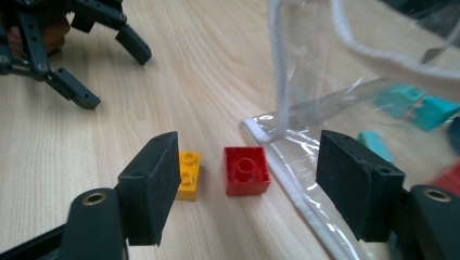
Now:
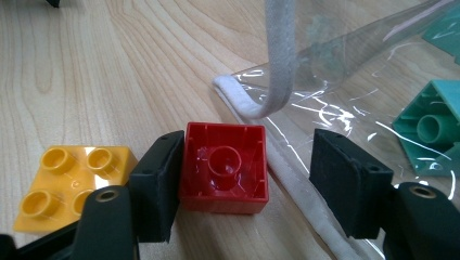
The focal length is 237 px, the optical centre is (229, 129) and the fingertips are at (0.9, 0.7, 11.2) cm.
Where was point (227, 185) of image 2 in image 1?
[247, 178]
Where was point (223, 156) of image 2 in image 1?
[245, 163]
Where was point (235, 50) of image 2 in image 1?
[254, 101]
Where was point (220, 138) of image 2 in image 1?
[242, 154]
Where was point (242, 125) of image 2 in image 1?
[254, 146]
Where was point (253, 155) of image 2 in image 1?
[259, 161]
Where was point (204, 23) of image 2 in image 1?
[235, 82]
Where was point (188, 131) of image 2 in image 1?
[224, 151]
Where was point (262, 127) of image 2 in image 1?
[263, 147]
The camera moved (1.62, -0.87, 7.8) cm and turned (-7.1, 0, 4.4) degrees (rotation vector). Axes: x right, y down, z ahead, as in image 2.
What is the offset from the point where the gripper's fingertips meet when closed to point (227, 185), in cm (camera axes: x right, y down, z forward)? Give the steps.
Same point in image 1: (247, 178)
Lens distortion: small
With the camera's turn undone = (247, 178) rotated by (7.1, 0, -4.4) degrees = (249, 147)
Shift in y = 147 - 185 = -38 px
Pixels from centre = 147 - 129 = 18 px
Depth = (focal length * move down - pixels from centre * move ahead) / shift = (237 * (-0.87) - 18 * 7.8) / (-38) = (-206.19 - 140.4) / (-38) = -346.59 / (-38) = 9.1 cm
Right of the camera = (x - centre x) * depth / focal length = (227 - 229) * 9.1 / 237 = -0.1 cm
Down from the camera = (y - centre y) * depth / focal length = (185 - 129) * 9.1 / 237 = 2.2 cm
From the fingertips = (right, down, depth) - fingertips = (-0.1, 2.2, 9.1) - (0.9, 0.7, 11.2) = (-1.0, 1.5, -2.1) cm
Would closing now pinch that exact spot? yes
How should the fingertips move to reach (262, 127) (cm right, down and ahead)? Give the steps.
Same point in image 1: (263, 147)
Lens distortion: small
With the camera's turn undone = (263, 147) rotated by (7.1, 0, -4.4) degrees = (263, 115)
Shift in y = 115 - 127 = -12 px
Pixels from centre = 115 - 129 = -14 px
Depth = (focal length * move down - pixels from centre * move ahead) / shift = (237 * (-0.87) - (-14) * 7.8) / (-12) = (-206.19 - (-109.2)) / (-12) = -96.99 / (-12) = 8.1 cm
Right of the camera = (x - centre x) * depth / focal length = (262 - 229) * 8.1 / 237 = 1.1 cm
Down from the camera = (y - centre y) * depth / focal length = (127 - 129) * 8.1 / 237 = -0.1 cm
From the fingertips = (right, down, depth) - fingertips = (1.1, -0.1, 8.1) - (0.9, 0.7, 11.2) = (0.2, -0.8, -3.1) cm
Would closing now pinch that exact spot? maybe
